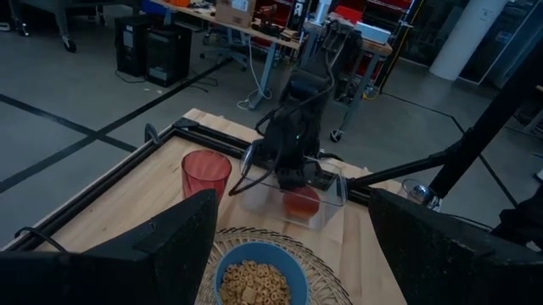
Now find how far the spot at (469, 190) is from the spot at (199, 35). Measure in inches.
168.0 in
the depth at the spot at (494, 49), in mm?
5471 mm
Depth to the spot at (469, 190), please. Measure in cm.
274.3 cm
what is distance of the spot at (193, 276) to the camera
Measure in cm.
8.3 cm
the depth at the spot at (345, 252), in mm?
619 mm
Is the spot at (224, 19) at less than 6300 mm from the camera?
yes
